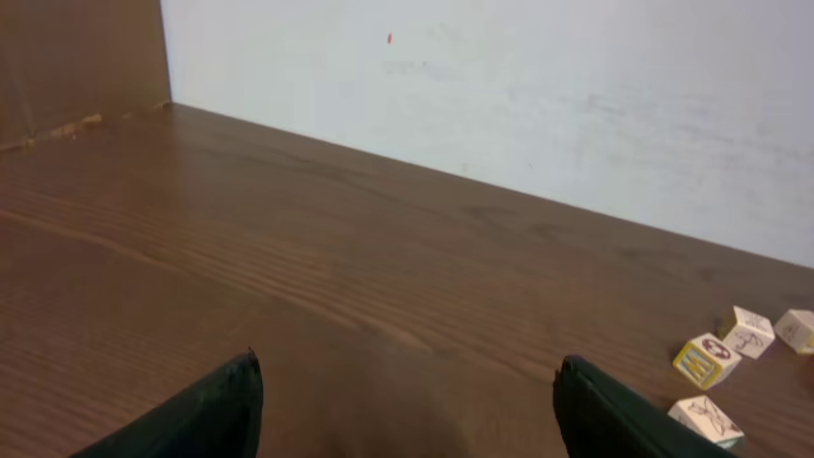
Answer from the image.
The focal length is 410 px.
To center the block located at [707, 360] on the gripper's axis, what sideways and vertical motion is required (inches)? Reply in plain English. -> Aligning the claw with the block located at [707, 360] in the gripper's frame takes 9.4 inches to the right and 6.6 inches down.
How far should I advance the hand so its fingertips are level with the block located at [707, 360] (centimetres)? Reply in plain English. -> The approach depth from the fingertips to the block located at [707, 360] is about 17.8 centimetres.
